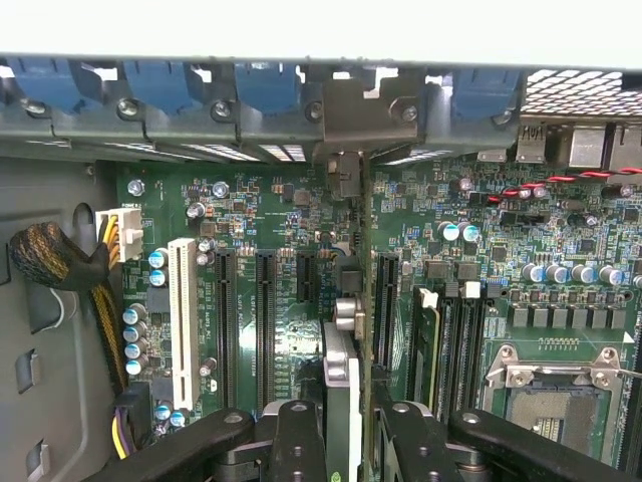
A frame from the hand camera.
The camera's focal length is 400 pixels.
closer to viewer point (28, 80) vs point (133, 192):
point (28, 80)
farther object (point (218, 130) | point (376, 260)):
point (376, 260)
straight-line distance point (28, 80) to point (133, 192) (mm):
128
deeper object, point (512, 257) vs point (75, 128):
point (512, 257)
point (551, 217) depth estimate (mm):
201
